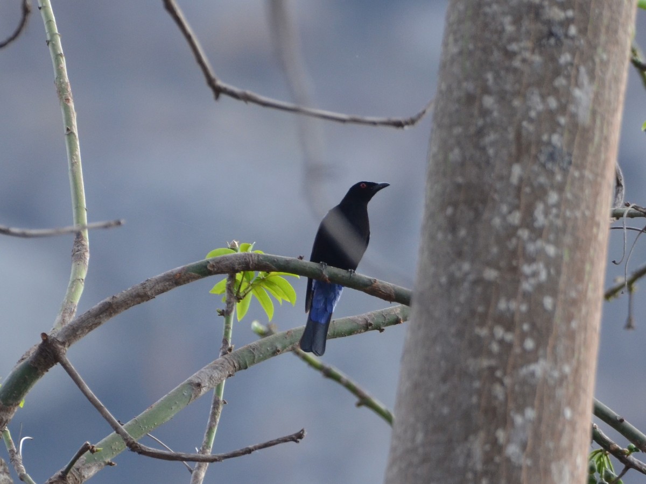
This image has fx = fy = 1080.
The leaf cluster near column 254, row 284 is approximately 0.110 meters in width.
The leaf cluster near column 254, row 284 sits 1.182 meters from the camera.
